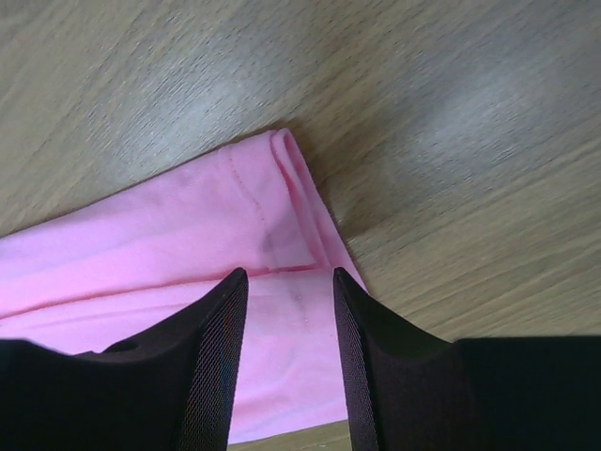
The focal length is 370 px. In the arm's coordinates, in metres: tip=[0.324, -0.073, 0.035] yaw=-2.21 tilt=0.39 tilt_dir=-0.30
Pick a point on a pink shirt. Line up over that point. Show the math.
Pink shirt: at (188, 225)
Where the gripper would land: (295, 249)
Error right in the image ≈ -0.050 m
Error up in the image ≈ 0.008 m
Image right, in the arm's axes = (cos(yaw), sin(yaw)) = (cos(-2.21), sin(-2.21)) = (-0.597, -0.803)
Image up, in the arm's axes = (-sin(yaw), cos(yaw)) = (0.803, -0.597)
Move = error right * image right + error up * image up = -0.050 * (-0.597, -0.803) + 0.008 * (0.803, -0.597) = (0.036, 0.035) m
Goal = tip + move = (0.324, -0.073) + (0.036, 0.035) = (0.360, -0.038) m
Distance to move = sqrt(0.036^2 + 0.035^2) = 0.050 m
Already lined up (within 0.02 m)? 0.050 >= 0.02, so no
